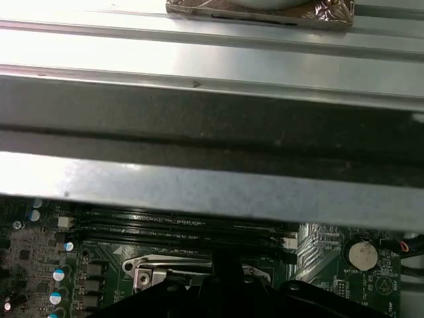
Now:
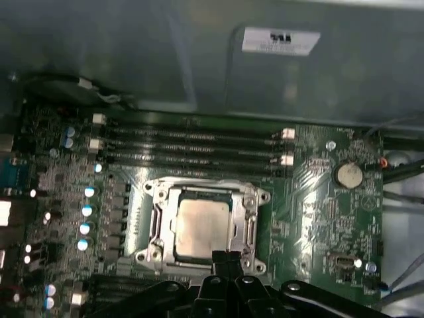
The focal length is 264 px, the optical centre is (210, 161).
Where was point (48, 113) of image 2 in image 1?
hidden
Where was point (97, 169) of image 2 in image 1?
[68, 249]
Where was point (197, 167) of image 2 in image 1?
[185, 246]
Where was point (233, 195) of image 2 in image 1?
hidden
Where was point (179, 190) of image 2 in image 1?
[164, 273]
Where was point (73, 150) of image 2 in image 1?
[41, 221]
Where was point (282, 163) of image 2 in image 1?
[284, 245]
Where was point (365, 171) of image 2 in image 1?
[380, 249]
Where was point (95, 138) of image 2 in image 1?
[64, 215]
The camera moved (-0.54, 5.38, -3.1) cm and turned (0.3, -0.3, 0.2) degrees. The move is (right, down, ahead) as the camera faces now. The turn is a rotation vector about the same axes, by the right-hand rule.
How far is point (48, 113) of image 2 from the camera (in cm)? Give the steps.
In image 1: hidden, so can't triangulate
Estimated depth ≈ 22.0 cm
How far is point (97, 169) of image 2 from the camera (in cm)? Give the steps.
In image 1: (68, 249)
Lens distortion: small
With the camera's turn undone = (68, 249) rotated by (-0.3, 0.3, -0.2) degrees = (70, 251)
Shift in y = 251 - 169 = 82 px
Pixels from centre = 251 - 161 = 90 px
Depth = (focal length * move down - pixels from centre * move ahead) / shift = (264 * 5.38 - 90 * (-3.1)) / 82 = (1420.32 - (-279)) / 82 = 1699.32 / 82 = 20.7 cm
